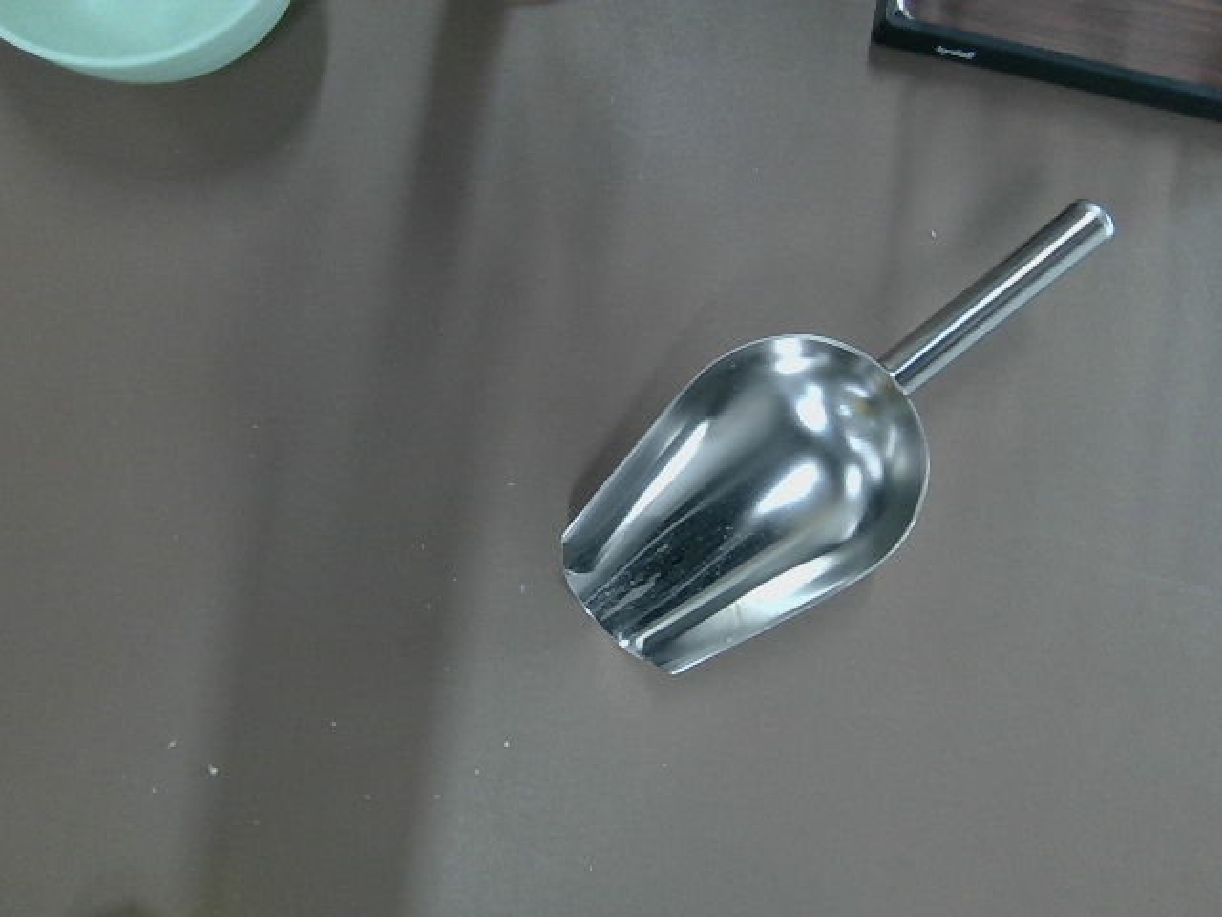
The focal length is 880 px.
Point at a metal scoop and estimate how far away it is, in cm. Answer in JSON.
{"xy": [762, 497], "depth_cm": 33.8}
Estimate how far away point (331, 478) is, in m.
0.356
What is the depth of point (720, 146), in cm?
36.3
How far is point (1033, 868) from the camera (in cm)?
36.4
